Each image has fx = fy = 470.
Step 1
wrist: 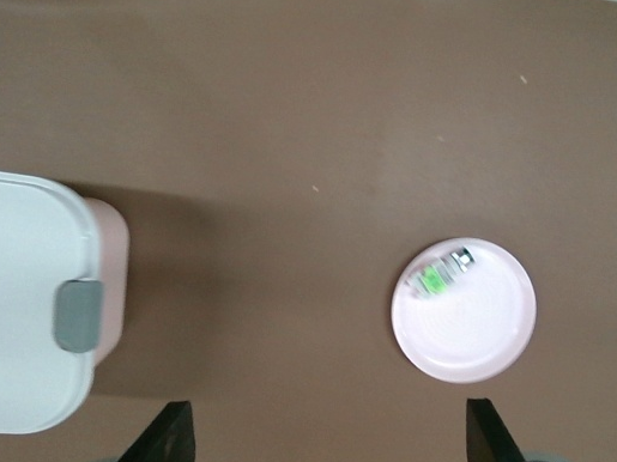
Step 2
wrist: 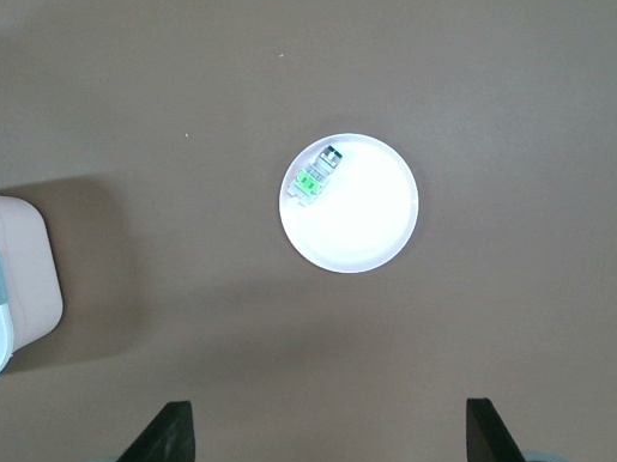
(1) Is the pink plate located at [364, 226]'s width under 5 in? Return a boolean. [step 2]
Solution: False
